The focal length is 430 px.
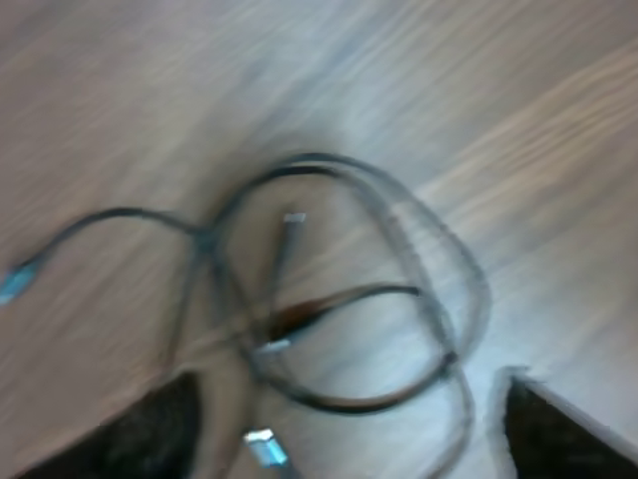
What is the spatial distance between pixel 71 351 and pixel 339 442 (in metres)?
0.197

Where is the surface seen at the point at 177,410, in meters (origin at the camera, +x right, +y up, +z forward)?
(-0.028, -0.033, 0.087)

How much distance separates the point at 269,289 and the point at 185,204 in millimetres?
77

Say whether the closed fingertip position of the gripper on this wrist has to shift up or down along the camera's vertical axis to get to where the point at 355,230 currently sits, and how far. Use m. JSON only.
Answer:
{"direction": "up", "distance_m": 0.040}

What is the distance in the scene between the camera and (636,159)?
0.932 ft

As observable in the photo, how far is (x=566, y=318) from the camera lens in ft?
1.013

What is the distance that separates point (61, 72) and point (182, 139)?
0.247 ft

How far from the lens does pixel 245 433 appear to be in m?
0.318

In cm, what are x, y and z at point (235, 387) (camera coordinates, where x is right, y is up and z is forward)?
(-5.8, -10.4, 31.0)

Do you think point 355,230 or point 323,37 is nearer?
point 323,37

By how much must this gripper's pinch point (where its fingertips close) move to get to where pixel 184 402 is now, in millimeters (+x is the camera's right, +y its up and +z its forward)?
(-35, 1, -5)

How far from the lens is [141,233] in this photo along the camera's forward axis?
0.284 metres

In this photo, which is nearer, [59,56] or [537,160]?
[59,56]

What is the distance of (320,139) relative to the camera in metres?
0.275

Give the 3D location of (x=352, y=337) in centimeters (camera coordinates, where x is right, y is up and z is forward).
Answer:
(2.4, -6.9, 30.5)

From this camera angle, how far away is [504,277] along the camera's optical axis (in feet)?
0.983

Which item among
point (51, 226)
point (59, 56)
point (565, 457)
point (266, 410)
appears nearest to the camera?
point (565, 457)

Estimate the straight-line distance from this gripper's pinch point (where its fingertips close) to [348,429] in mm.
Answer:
251

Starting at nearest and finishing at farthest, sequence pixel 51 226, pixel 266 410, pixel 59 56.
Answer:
pixel 59 56, pixel 51 226, pixel 266 410

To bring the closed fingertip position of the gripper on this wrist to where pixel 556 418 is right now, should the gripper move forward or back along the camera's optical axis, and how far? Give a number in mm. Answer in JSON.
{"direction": "back", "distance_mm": 26}

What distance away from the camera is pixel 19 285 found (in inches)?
11.36

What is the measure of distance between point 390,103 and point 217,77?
10.7 centimetres

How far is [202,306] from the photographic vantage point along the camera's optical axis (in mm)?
296

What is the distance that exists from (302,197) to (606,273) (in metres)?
0.231

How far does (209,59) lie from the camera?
0.862ft

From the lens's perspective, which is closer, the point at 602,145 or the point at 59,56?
the point at 59,56

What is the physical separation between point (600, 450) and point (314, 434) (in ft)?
0.950
